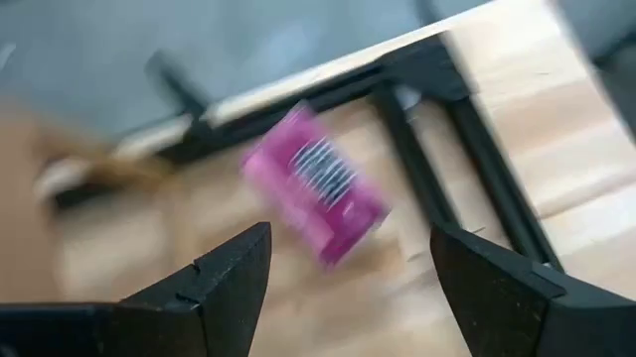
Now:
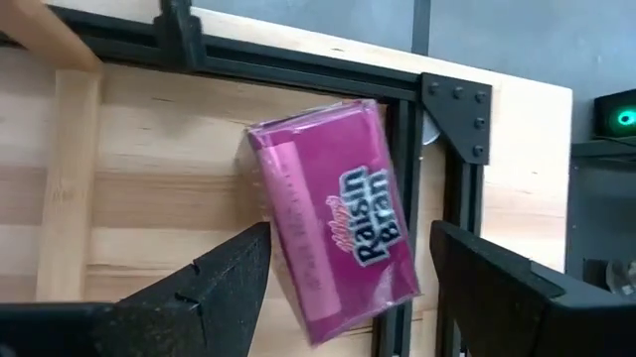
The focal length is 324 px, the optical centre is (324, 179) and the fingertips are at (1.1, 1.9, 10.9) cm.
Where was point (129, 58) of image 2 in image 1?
[184, 158]
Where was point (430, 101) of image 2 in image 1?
[399, 72]
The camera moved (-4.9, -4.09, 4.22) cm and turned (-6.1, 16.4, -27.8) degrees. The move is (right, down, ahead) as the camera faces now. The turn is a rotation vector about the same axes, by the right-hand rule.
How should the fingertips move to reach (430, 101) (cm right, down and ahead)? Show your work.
In image 1: (399, 72)
Lens distortion: small
With the camera's turn undone = (399, 72) rotated by (6.1, -16.4, 27.8) degrees = (358, 65)
Disparity in x = 358 - 430 = -72 px
Pixels from centre = 358 - 324 = 34 px
Depth = (focal length * move right - pixels from centre * move ahead) / disparity = (324 * (-4.9) - 34 * 4.22) / (-72) = (-1587.6 - 143.48) / (-72) = -1731.08 / (-72) = 24.0 cm
Right of the camera = (x - centre x) * depth / focal length = (430 - 324) * 24.0 / 324 = 7.9 cm
Down from the camera = (y - centre y) * depth / focal length = (101 - 179) * 24.0 / 324 = -5.8 cm
Offset = (right, down, depth) - fingertips = (7.9, -5.8, 24.0) - (1.1, 1.9, 10.9) = (6.8, -7.7, 13.1) cm
If I closed now, would that point be between the fingertips? no
